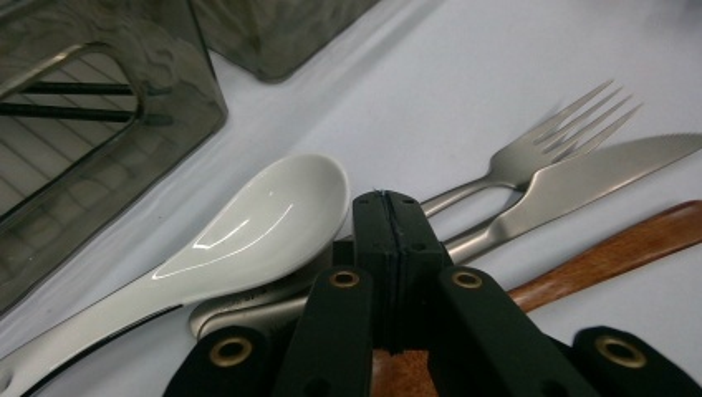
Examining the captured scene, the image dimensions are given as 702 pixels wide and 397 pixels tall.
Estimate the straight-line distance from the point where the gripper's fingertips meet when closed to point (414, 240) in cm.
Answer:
3.3

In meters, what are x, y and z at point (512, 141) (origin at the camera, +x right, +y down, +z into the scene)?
(0.075, -0.027, 0.167)

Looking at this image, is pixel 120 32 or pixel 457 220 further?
pixel 457 220

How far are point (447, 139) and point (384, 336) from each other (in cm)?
11.0

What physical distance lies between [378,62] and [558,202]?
0.11 m

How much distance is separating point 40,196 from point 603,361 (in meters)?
0.14

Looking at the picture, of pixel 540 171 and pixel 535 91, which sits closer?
pixel 540 171

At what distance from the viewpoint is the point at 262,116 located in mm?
168

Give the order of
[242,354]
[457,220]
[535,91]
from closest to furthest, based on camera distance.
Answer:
[242,354] < [457,220] < [535,91]

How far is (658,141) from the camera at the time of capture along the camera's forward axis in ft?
0.51

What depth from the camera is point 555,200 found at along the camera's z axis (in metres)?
0.14

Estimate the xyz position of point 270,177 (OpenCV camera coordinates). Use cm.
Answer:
(-3.0, -0.8, 13.5)

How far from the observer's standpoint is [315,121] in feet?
0.55

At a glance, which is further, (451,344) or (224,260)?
(224,260)

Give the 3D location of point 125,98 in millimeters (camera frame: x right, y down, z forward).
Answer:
(-105, -46, 165)

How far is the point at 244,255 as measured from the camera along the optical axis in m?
0.12

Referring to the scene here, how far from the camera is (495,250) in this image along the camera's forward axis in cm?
13.8

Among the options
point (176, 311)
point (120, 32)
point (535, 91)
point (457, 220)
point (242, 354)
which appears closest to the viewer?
point (242, 354)

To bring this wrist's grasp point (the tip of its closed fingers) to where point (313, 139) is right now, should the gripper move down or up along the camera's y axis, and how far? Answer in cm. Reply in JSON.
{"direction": "up", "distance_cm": 3.4}

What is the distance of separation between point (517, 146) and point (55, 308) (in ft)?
0.63

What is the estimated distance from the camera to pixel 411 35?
0.20m

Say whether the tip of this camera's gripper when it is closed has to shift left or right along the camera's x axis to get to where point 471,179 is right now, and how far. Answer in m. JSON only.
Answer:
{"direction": "right", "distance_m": 0.042}

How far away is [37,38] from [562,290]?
0.554 ft

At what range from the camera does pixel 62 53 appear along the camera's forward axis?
9.3 centimetres

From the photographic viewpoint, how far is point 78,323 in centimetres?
10.7

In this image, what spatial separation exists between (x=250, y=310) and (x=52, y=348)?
0.06 meters

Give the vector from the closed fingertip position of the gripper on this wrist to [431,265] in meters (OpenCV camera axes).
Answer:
(0.008, 0.007, -0.036)
